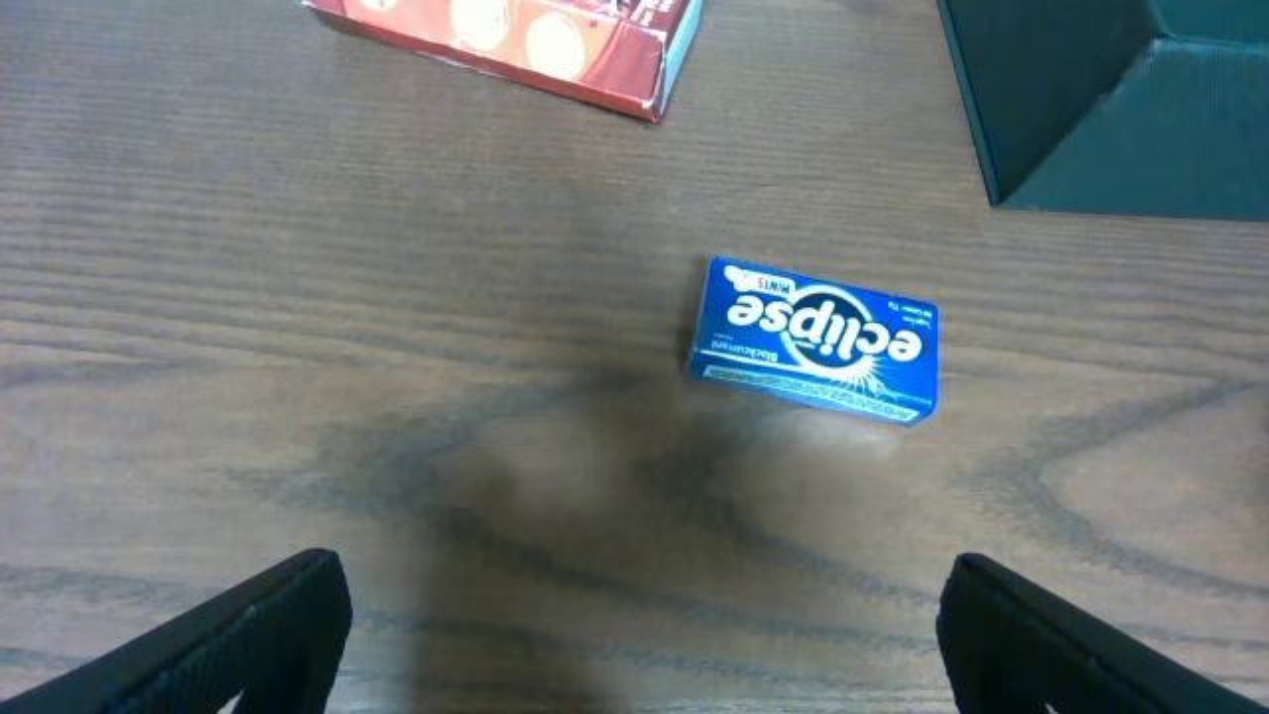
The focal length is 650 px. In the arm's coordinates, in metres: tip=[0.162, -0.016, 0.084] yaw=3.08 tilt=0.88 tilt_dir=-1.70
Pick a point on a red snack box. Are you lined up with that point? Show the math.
Red snack box: at (597, 50)
Going straight down, the gripper lands at: (607, 615)
Error right in the picture ≈ -0.011 m
Error up in the picture ≈ 0.184 m
Picture right, in the arm's axes = (cos(yaw), sin(yaw)) = (cos(3.08), sin(3.08)) = (-0.998, 0.062)
Picture up, in the arm's axes = (-sin(yaw), cos(yaw)) = (-0.062, -0.998)
Move = error right × picture right + error up × picture up = -0.011 × (-0.998, 0.062) + 0.184 × (-0.062, -0.998) = (0.000, -0.184) m
New position = tip + move = (0.162, -0.016) + (0.000, -0.184) = (0.162, -0.200) m
Distance to move = √(0.000² + (-0.184)²) = 0.184 m
Lined up (within 0.02 m)? 0.184 ≥ 0.02, so no
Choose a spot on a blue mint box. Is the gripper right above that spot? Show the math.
Blue mint box: at (813, 340)
Going straight down, the gripper lands at: (607, 615)
Error right in the picture ≈ 0.059 m
Error up in the picture ≈ 0.079 m
Picture right, in the arm's axes = (cos(yaw), sin(yaw)) = (cos(3.08), sin(3.08)) = (-0.998, 0.062)
Picture up, in the arm's axes = (-sin(yaw), cos(yaw)) = (-0.062, -0.998)
Move = error right × picture right + error up × picture up = 0.059 × (-0.998, 0.062) + 0.079 × (-0.062, -0.998) = (-0.064, -0.075) m
New position = tip + move = (0.162, -0.016) + (-0.064, -0.075) = (0.098, -0.091) m
Distance to move = √((-0.064)² + (-0.075)²) = 0.099 m
Lined up (within 0.02 m)? 0.099 ≥ 0.02, so no
